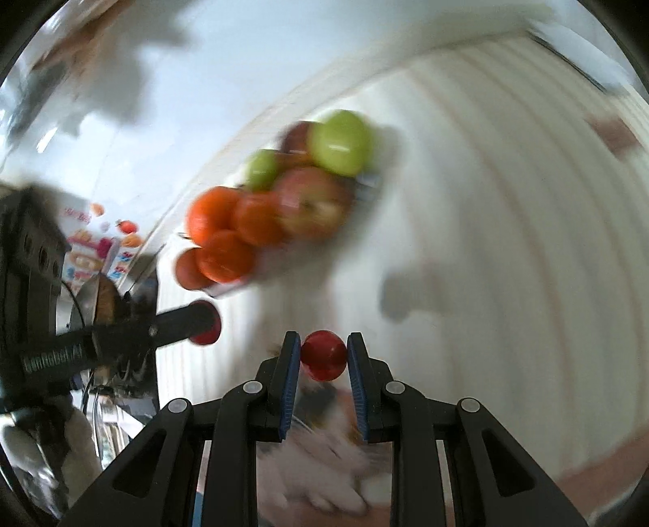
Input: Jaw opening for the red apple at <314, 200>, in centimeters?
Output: 5.6 centimeters
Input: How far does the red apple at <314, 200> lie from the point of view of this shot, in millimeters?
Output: 182 millimeters
